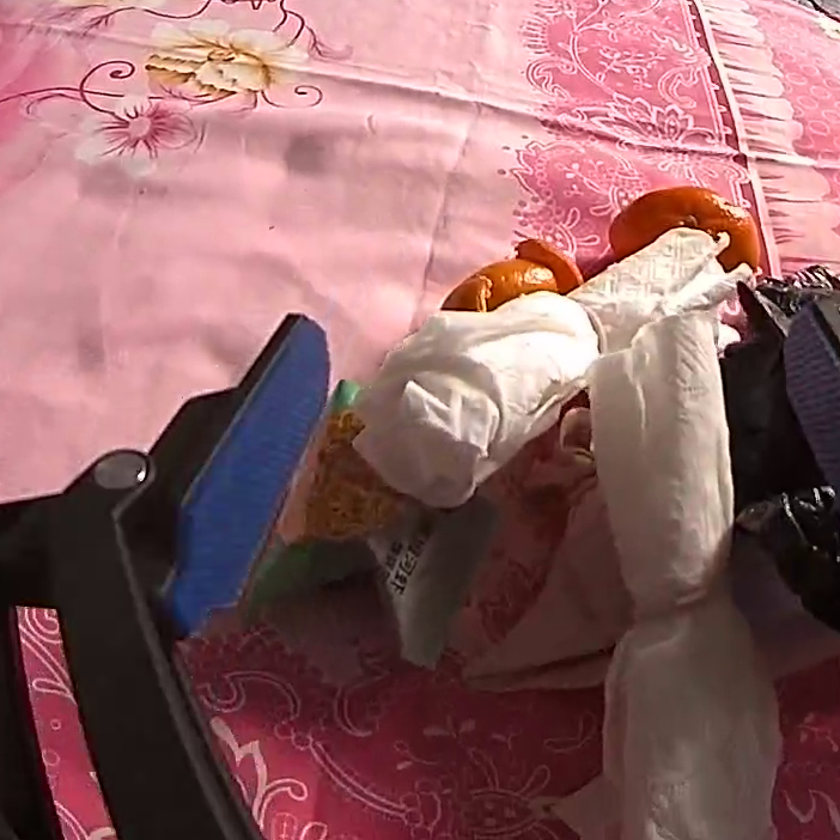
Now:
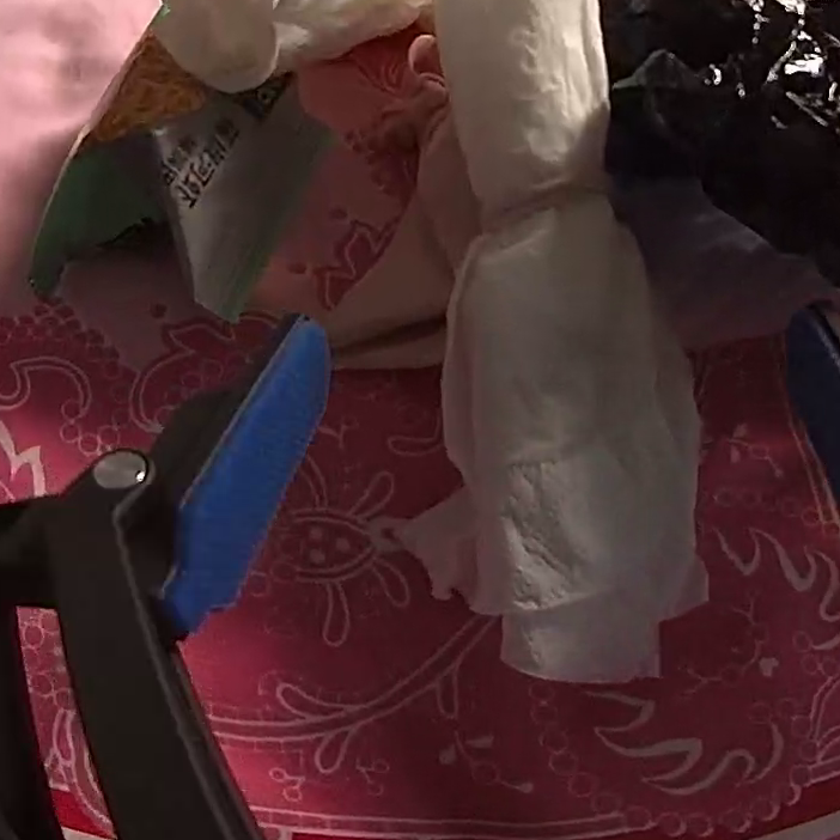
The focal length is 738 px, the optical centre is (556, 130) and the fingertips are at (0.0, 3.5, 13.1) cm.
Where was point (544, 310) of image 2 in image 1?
[680, 688]
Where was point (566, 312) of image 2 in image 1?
[696, 688]
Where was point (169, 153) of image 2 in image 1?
[383, 557]
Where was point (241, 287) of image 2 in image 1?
[435, 644]
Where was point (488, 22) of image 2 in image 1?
[644, 470]
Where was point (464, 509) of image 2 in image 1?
[611, 804]
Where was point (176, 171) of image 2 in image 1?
[389, 570]
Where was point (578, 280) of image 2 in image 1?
[706, 666]
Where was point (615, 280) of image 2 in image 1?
[732, 661]
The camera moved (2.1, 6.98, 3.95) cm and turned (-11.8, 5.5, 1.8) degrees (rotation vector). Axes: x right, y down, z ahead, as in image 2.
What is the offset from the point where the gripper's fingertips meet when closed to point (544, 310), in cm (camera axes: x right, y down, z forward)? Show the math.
Same point in image 1: (680, 688)
Lens distortion: too large to triangulate
Estimated depth ≈ 12.2 cm
Right of the camera = (x - centre x) * depth / focal length = (544 - 556) * 12.2 / 738 = -0.2 cm
Down from the camera = (y - centre y) * depth / focal length = (310 - 130) * 12.2 / 738 = 3.0 cm
From the fingertips = (right, down, depth) - fingertips = (-0.2, 3.0, 12.2) - (0.0, 3.5, 13.1) = (-0.2, -0.5, -0.9) cm
If I closed now, would that point be between the fingertips? yes
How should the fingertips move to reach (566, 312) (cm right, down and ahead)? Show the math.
Same point in image 1: (696, 688)
Lens distortion: too large to triangulate
Estimated depth ≈ 12.2 cm
Right of the camera = (x - centre x) * depth / focal length = (566 - 556) * 12.2 / 738 = 0.2 cm
Down from the camera = (y - centre y) * depth / focal length = (312 - 130) * 12.2 / 738 = 3.0 cm
From the fingertips = (right, down, depth) - fingertips = (0.2, 3.0, 12.2) - (0.0, 3.5, 13.1) = (0.2, -0.5, -0.9) cm
If I closed now, would that point be between the fingertips? yes
